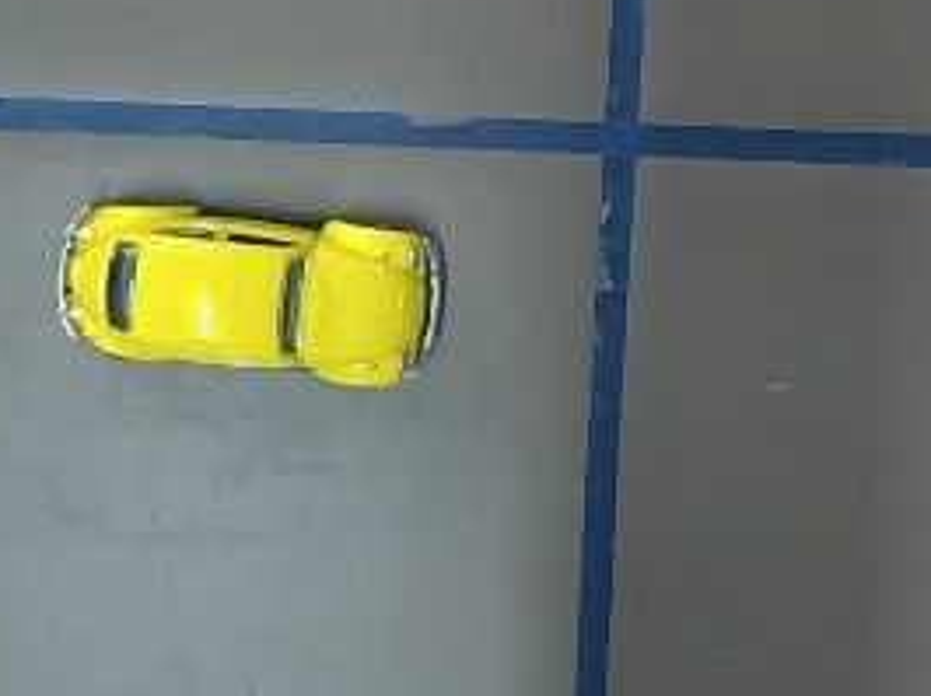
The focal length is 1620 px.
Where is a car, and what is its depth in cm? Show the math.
Pixel: (166, 285)
Opposite edges: (59, 268), (438, 314)
Apparent span = √((438 − 59)² + (314 − 268)²) = 382 px
True span ≈ 11.3 cm
Distance = focal length × true span ÷ apparent span = 1620 × 11.3 ÷ 382 = 47.9 cm
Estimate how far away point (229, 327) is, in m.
0.462
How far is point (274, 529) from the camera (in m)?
0.506
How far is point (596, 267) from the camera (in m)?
0.495
